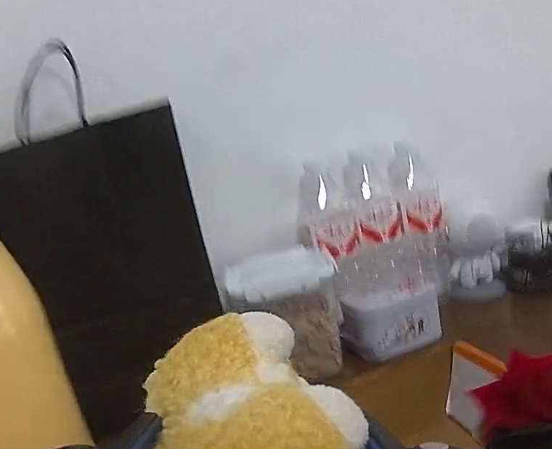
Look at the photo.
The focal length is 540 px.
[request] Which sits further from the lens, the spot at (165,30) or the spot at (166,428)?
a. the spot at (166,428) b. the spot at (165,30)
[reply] b
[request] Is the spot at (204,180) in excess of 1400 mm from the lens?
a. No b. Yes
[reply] a
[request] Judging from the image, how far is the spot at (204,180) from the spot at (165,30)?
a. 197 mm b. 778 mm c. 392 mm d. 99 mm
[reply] a
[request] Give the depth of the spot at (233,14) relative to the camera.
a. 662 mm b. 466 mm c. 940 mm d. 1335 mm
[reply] a
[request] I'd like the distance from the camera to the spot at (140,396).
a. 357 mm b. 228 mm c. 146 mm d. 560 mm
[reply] d
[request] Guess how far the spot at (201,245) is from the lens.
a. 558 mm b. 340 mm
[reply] a
